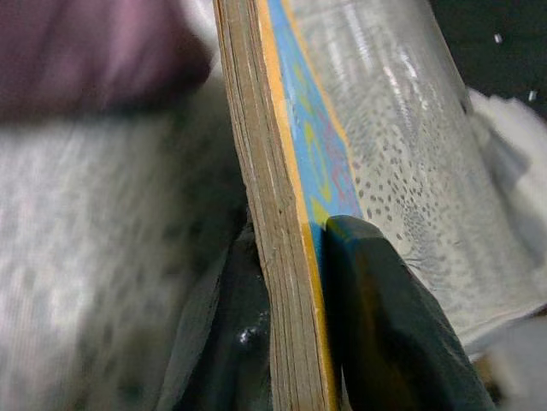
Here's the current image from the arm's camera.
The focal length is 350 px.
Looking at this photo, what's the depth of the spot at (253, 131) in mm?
75
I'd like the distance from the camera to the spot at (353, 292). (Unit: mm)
65
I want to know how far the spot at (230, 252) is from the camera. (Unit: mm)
79
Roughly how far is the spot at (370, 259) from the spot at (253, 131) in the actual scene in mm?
36
